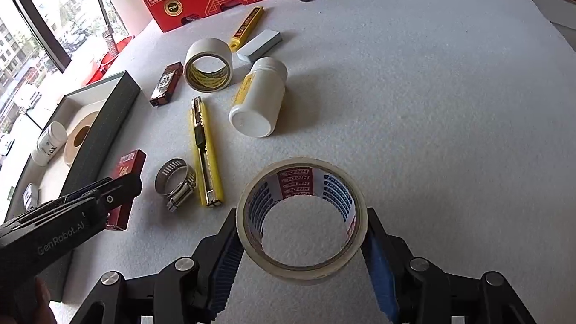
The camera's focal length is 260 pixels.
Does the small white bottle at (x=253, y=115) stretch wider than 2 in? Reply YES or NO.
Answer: NO.
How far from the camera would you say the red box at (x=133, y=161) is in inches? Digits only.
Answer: 7.1
